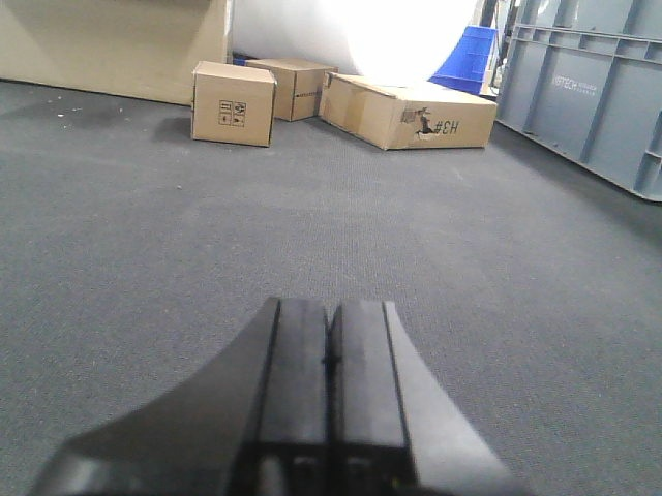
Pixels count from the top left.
(1) Give me the range from the camera to the point at (210, 322). [centimeters]
Solution: 34.6 centimeters
(2) camera to the point at (210, 124) distance pls
[centimeters]
Solution: 72.9 centimeters
(3) Give me the range from the camera to the point at (117, 37). [centimeters]
Solution: 89.1 centimeters
(4) At what distance from the camera does the point at (313, 31) appear? [centimeters]
Solution: 100.7 centimeters
(5) Is the point at (417, 61) nearer than 90 centimeters to the camera or not? (Y/N)
Solution: N
(6) Checking: how far is the point at (404, 289) from my camera right now? [centimeters]
Solution: 42.5 centimeters
(7) Find the depth of the point at (536, 21). [centimeters]
Solution: 107.4 centimeters
